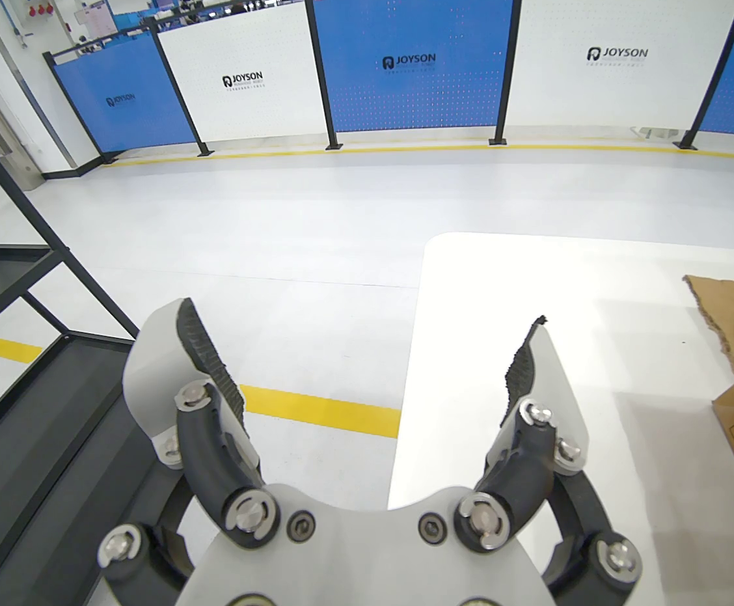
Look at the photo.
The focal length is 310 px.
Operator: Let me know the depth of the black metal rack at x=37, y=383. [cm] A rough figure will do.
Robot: 85
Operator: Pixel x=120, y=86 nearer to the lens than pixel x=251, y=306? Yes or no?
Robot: No.
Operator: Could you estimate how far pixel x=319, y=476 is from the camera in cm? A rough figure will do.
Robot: 91
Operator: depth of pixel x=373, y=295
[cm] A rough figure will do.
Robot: 141
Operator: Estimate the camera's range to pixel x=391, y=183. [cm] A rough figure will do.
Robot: 217
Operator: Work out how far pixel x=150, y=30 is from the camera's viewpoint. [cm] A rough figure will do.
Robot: 246
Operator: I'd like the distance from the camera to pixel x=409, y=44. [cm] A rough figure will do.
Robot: 221
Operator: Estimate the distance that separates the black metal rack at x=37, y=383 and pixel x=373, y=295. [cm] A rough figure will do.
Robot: 119
